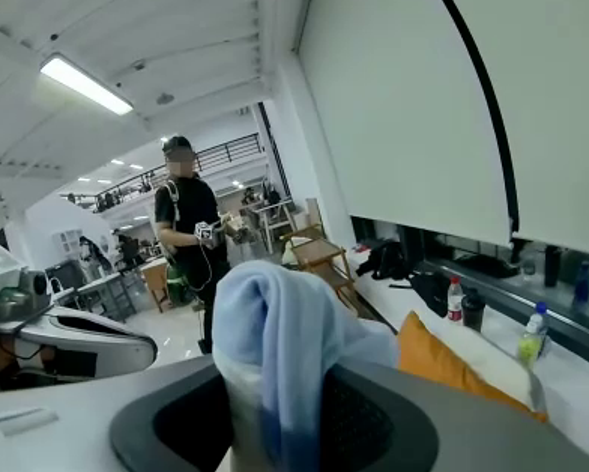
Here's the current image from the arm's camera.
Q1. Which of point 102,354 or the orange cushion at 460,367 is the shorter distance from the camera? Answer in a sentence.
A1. It's point 102,354.

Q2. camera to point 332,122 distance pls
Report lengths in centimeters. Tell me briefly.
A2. 191 cm, roughly.

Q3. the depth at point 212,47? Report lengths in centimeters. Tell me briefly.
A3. Approximately 199 cm.

